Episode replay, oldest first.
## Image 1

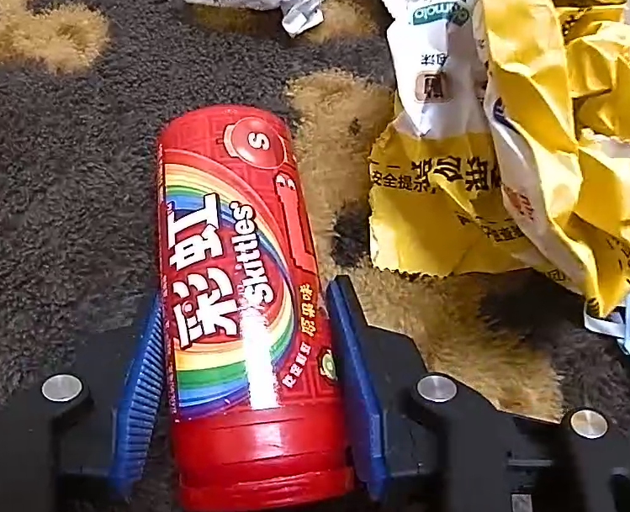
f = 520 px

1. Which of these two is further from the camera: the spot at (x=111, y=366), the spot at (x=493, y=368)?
The spot at (x=493, y=368) is further.
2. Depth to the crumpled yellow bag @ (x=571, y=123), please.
I'd estimate 9.1 cm.
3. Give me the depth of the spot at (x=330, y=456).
About 9.2 cm from the camera.
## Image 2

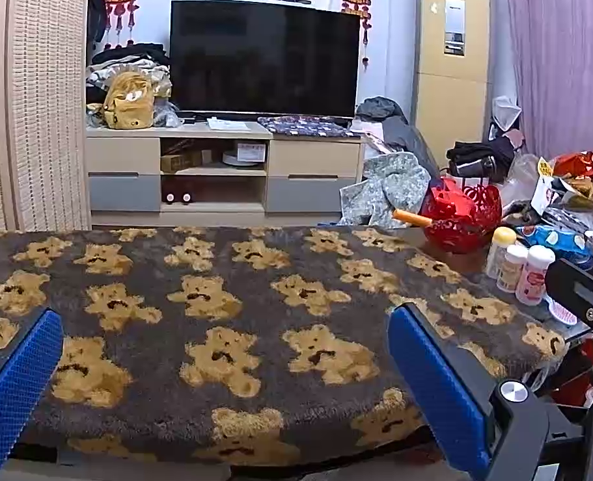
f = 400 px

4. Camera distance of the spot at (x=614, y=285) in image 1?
Looks like 10.1 cm.
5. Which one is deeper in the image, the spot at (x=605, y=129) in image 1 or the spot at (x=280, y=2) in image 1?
Probably the spot at (x=280, y=2) in image 1.
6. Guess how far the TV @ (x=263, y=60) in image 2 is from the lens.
It's roughly 203.0 cm from the lens.
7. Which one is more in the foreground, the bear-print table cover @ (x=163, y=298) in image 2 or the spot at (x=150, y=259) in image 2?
The bear-print table cover @ (x=163, y=298) in image 2 is closer.
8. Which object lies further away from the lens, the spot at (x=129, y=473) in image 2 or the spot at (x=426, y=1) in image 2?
Farther: the spot at (x=426, y=1) in image 2
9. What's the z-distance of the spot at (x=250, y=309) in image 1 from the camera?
It's 9.9 cm away.
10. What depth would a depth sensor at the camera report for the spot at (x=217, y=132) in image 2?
Its depth is about 179.9 cm.
